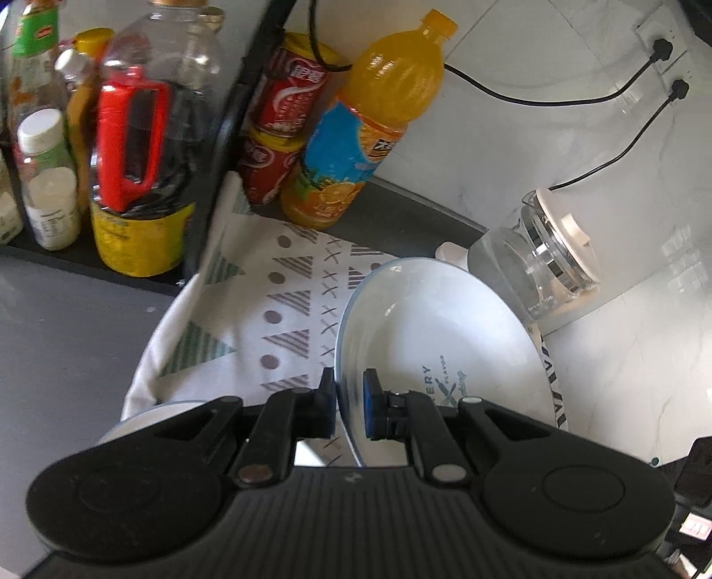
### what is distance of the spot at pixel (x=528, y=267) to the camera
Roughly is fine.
~0.37 m

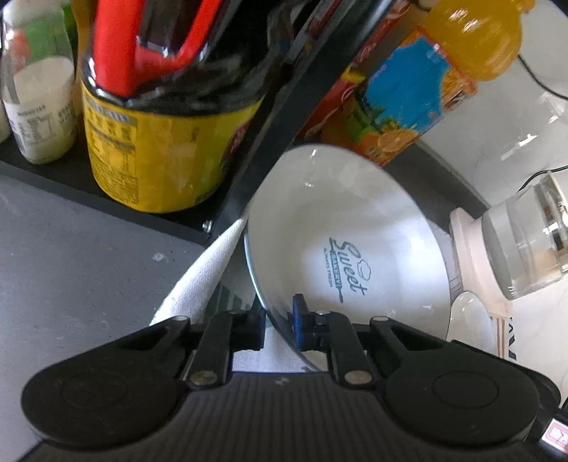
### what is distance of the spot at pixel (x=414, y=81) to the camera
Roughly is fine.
~0.17 m

